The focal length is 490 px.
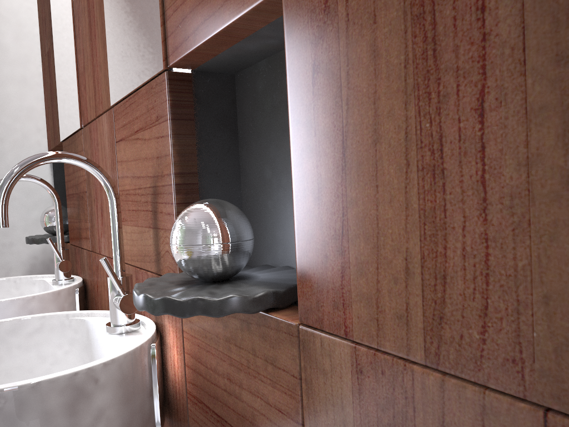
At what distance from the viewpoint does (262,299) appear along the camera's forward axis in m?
0.52

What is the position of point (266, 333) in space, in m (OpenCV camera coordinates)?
(-0.02, 0.13, 0.53)

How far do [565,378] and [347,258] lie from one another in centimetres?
18

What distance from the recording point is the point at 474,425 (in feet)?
1.03

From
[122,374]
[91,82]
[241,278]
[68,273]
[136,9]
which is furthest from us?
[68,273]

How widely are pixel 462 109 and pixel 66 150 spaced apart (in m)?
1.39

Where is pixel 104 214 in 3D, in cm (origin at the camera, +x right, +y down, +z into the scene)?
(-41, 0, 113)

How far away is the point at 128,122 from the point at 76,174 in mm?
545

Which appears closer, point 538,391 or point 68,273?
point 538,391

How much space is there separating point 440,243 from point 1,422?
0.56 meters

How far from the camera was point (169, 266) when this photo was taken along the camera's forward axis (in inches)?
30.6

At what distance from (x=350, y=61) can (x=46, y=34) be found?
1.59 metres

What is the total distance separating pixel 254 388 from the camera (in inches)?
22.2

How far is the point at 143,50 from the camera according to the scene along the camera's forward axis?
797 mm

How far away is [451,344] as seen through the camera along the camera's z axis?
12.8 inches

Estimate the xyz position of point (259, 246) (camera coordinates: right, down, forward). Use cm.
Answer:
(-4, 5, 77)

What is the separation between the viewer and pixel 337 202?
16.4 inches

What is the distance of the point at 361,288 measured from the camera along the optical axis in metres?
0.40

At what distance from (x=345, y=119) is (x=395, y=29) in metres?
0.08

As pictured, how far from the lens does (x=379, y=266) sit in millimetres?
377

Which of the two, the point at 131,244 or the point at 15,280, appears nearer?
the point at 131,244

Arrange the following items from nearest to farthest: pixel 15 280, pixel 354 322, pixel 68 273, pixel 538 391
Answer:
pixel 538 391, pixel 354 322, pixel 68 273, pixel 15 280

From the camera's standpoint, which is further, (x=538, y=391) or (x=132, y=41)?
(x=132, y=41)
